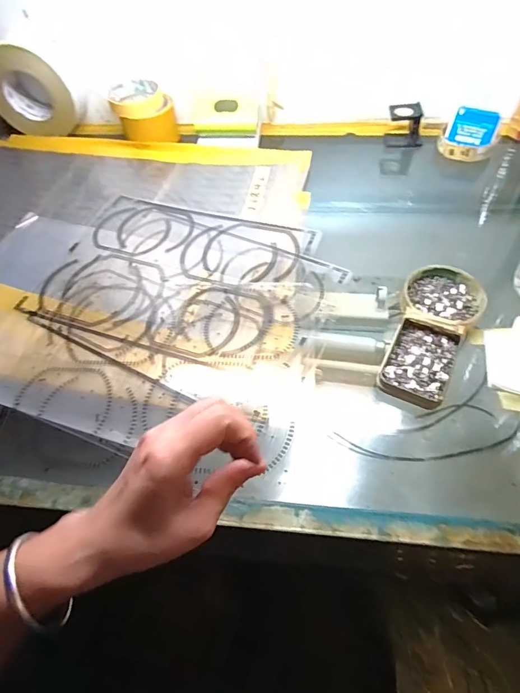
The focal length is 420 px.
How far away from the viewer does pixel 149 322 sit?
17.91 inches

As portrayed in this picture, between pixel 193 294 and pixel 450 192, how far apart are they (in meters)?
0.607

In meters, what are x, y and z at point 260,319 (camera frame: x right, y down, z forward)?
(0.001, -0.029, 0.447)

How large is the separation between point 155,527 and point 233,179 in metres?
0.515

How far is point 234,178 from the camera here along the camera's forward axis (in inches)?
24.09

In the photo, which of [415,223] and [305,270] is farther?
[415,223]

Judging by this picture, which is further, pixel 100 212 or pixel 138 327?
pixel 100 212

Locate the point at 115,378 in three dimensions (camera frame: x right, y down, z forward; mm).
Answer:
(-145, 32, 417)

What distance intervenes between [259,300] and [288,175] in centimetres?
23.7

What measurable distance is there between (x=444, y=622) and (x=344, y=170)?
3.319 ft

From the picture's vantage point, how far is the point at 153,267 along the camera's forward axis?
51.1cm

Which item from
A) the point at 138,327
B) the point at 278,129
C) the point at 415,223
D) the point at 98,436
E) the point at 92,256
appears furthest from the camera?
the point at 415,223

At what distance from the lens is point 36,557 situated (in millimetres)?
250

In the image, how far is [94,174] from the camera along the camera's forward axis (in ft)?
2.103

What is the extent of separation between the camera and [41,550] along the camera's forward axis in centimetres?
25.4

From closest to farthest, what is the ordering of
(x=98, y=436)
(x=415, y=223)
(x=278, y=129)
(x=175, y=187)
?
(x=98, y=436)
(x=175, y=187)
(x=278, y=129)
(x=415, y=223)

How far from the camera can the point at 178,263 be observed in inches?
20.11

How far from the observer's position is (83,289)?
496mm

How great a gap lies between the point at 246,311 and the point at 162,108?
0.420 meters

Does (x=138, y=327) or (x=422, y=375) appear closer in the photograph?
(x=422, y=375)

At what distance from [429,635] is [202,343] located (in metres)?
0.929

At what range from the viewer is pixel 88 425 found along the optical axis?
392 millimetres

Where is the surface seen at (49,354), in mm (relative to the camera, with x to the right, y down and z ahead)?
(-224, 8, 443)
